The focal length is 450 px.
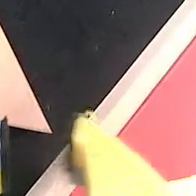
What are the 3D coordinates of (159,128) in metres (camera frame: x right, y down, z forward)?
(0.026, 0.013, 0.198)

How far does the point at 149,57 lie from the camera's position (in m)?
0.19

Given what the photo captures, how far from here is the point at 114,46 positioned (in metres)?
0.18

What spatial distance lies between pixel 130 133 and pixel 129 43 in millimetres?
36

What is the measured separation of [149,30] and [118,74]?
0.078 feet

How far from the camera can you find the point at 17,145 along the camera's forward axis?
0.16 m

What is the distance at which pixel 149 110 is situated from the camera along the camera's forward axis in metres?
0.19

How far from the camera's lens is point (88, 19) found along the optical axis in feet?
0.56

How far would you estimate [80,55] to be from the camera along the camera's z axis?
6.80 inches

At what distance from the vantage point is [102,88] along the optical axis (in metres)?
0.18

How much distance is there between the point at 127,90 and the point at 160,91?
18 mm

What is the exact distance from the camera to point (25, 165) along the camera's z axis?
166 mm

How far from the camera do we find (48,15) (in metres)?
0.16

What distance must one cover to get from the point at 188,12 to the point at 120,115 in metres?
0.05

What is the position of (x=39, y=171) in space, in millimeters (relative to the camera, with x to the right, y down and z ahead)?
(-22, 28, 170)

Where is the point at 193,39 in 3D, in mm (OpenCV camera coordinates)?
(40, -25, 200)
